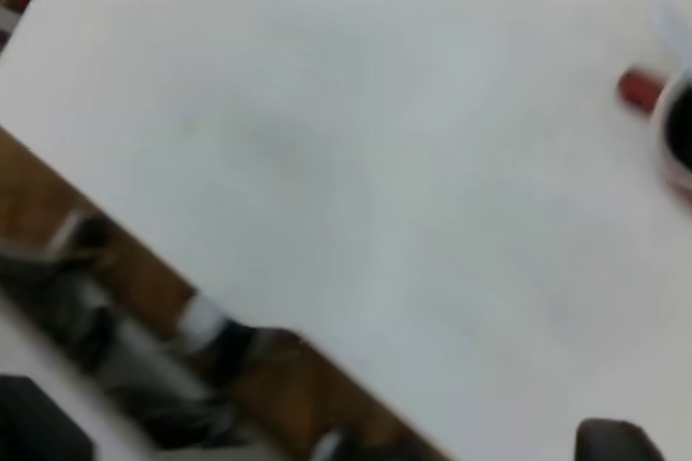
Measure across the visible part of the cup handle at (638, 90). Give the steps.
Actual size ≈ 2.3 cm
Edges: (631, 105), (647, 73)
Size in pixels = sqrt((647 - 631)^2 + (105 - 73)^2) = 36 px
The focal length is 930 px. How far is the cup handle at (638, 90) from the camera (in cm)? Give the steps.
Distance from the camera = focal length * actual size / size in pixels = 930 * 2.3 / 36 = 59.4 cm
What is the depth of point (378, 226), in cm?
69.2
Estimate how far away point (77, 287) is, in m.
1.691
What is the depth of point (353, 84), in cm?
72.0
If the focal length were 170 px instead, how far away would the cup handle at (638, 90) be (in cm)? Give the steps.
Distance from the camera = focal length * actual size / size in pixels = 170 * 2.3 / 36 = 10.9 cm
